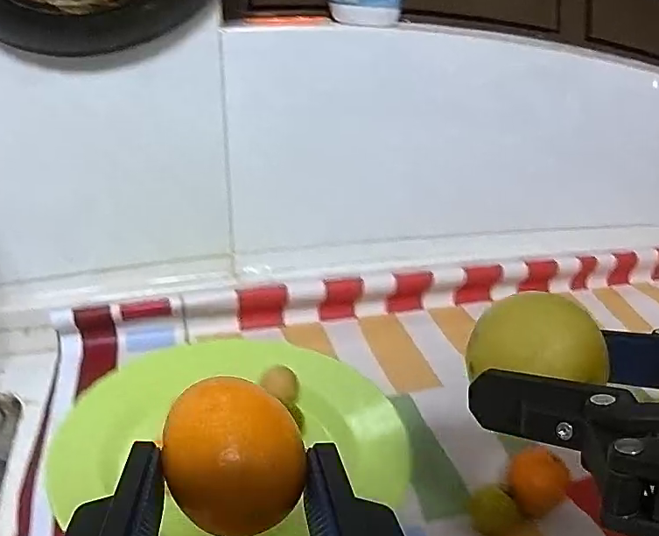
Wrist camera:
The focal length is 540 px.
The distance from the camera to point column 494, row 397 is 15.5 cm.
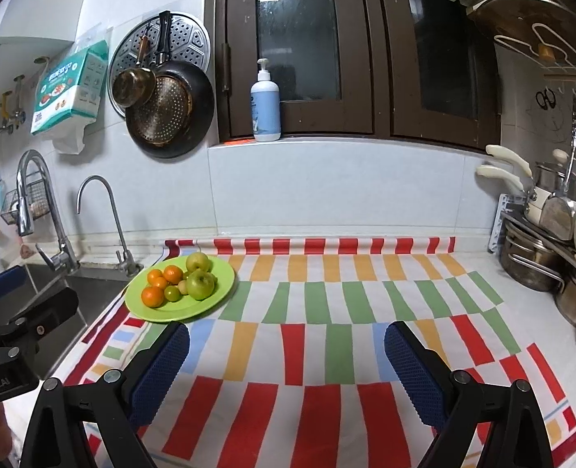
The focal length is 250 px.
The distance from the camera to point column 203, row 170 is 53.1 cm.
